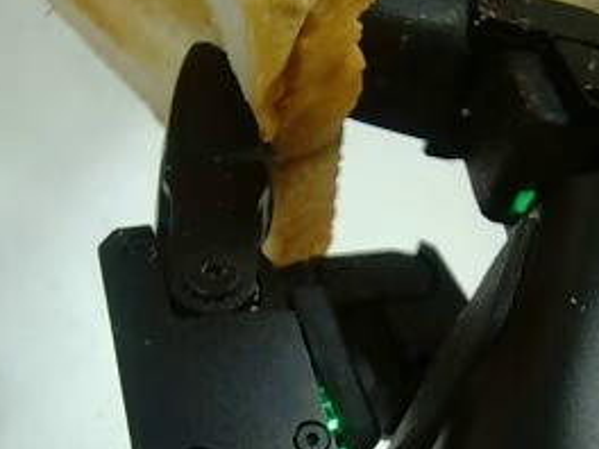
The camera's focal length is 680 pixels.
- Where along the depth axis is the surface at (105,128), counting from the camera?
- ~26 cm.
- How far away does the surface at (107,150) sit from the point where this was shot?
- ~26 cm.
- Straight-line distance, the surface at (57,425) to the surface at (64,289)?
- ~4 cm.
- Tell me the distance from the viewpoint to the surface at (39,182).
- ~24 cm.
